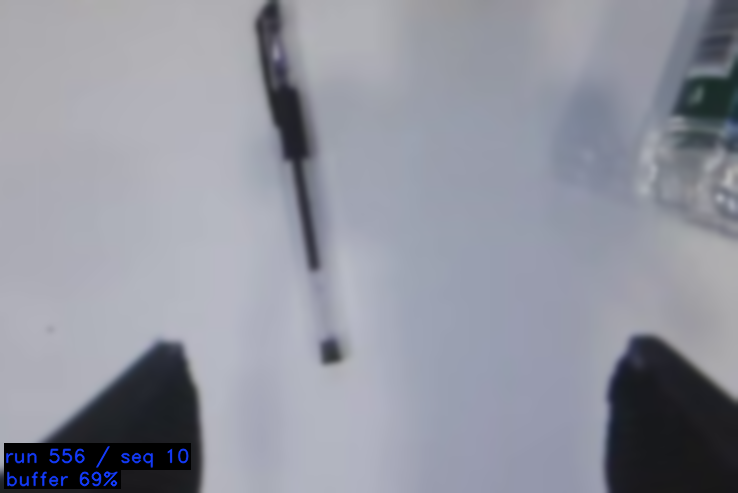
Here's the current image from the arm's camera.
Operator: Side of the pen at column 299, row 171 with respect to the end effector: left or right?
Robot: left
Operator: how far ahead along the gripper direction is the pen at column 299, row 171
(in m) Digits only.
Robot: 0.23
